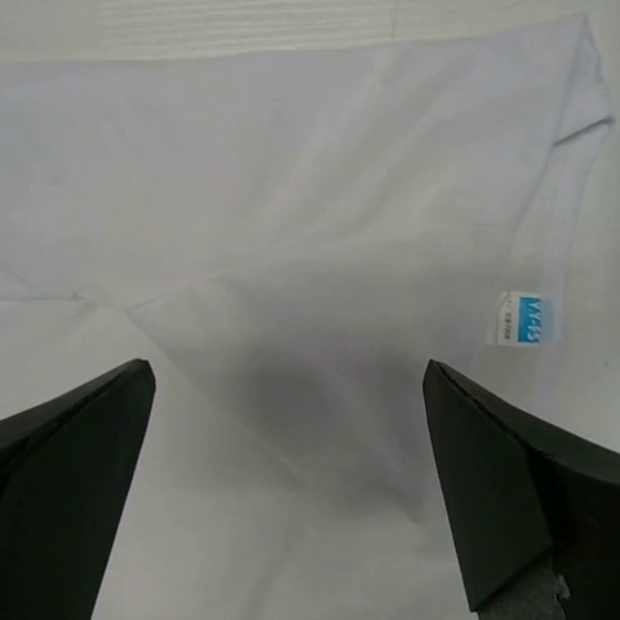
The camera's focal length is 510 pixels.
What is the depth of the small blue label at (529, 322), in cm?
23.8
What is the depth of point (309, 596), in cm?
25.7
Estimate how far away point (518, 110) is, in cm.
22.0
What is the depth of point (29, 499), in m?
0.085
